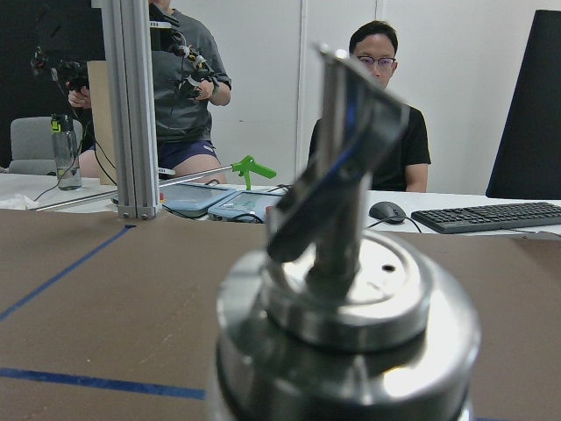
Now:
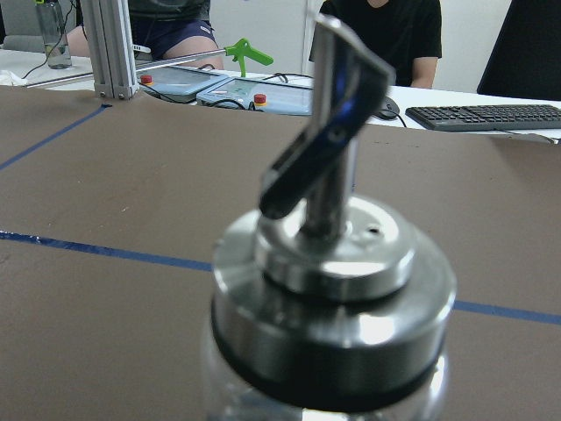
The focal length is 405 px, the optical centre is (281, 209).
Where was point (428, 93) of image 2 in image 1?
[428, 196]
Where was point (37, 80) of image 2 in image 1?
[47, 202]
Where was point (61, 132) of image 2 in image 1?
[88, 255]
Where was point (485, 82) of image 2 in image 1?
[492, 182]
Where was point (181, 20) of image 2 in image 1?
[185, 141]
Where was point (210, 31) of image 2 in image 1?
[213, 149]
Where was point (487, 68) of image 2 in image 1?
[493, 174]
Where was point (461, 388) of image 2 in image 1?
out of view
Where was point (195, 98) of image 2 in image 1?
[207, 212]
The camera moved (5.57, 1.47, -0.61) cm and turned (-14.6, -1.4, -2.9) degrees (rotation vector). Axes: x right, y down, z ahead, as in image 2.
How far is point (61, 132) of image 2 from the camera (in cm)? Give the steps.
Same point in image 1: (88, 255)
Lens distortion: small
Without the rotation = (88, 255) rotated by (14.6, 1.4, 2.9) degrees = (99, 142)
Disparity in x = 99 - 61 = 38 px
Pixels from centre = 99 - 281 = -182 px
Depth = (focal length × move right - pixels from centre × move ahead) / disparity = (405 × 5.57 - (-182) × (-0.61)) / 38 = (2255.85 - 111.02) / 38 = 2144.83 / 38 = 56.4 cm
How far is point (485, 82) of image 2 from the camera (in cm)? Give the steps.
Same point in image 1: (492, 182)
Lens distortion: small
Without the rotation = (492, 182) rotated by (14.6, 1.4, 2.9) degrees = (519, 85)
Disparity in x = 519 - 485 = 34 px
Pixels from centre = 519 - 281 = 238 px
Depth = (focal length × move right - pixels from centre × move ahead) / disparity = (405 × 5.57 - 238 × (-0.61)) / 34 = (2255.85 - (-145.18)) / 34 = 2401.03 / 34 = 70.6 cm
